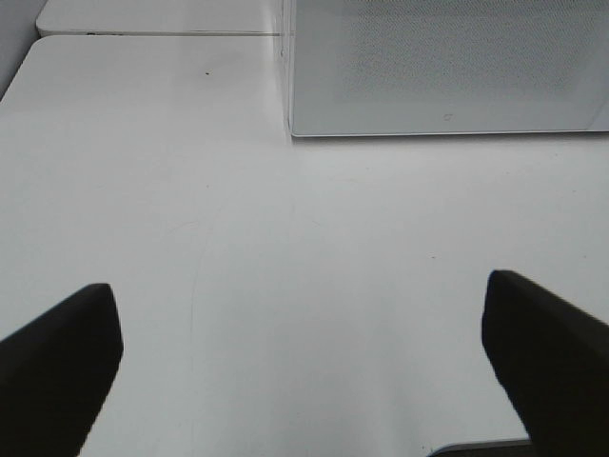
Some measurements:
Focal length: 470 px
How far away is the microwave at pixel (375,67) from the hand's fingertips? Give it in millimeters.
409

